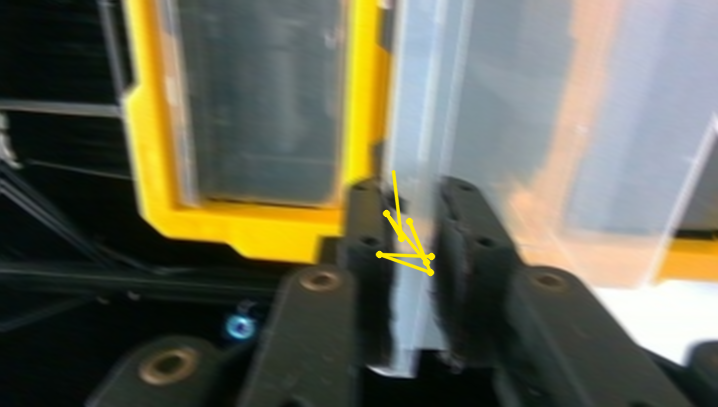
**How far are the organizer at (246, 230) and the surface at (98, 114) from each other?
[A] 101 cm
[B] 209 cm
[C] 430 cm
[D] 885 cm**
B

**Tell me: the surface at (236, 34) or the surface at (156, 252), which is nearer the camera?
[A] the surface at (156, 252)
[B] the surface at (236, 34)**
B

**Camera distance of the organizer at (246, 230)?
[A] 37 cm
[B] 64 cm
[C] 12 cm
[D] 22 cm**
D

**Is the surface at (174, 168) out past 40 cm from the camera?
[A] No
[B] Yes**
A

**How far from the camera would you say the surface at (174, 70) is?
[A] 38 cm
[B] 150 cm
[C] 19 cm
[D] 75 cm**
C

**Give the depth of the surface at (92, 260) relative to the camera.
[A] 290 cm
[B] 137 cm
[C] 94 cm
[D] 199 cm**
B

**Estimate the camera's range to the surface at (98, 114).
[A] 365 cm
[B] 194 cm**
B

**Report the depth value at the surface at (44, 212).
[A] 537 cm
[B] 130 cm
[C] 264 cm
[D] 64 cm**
B

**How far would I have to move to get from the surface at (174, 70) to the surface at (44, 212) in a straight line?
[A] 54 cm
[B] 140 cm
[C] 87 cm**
B

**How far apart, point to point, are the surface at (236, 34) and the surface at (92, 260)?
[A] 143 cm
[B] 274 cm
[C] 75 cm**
A

